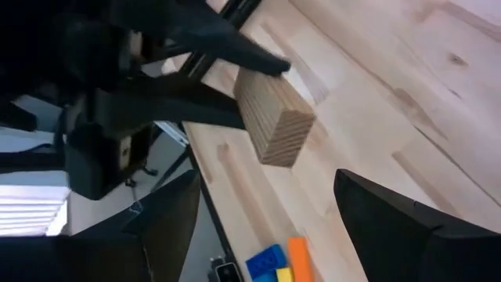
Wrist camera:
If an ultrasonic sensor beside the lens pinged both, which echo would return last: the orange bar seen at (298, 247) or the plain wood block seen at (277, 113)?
the orange bar
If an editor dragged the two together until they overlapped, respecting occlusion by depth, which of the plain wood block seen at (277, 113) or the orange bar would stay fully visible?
the plain wood block
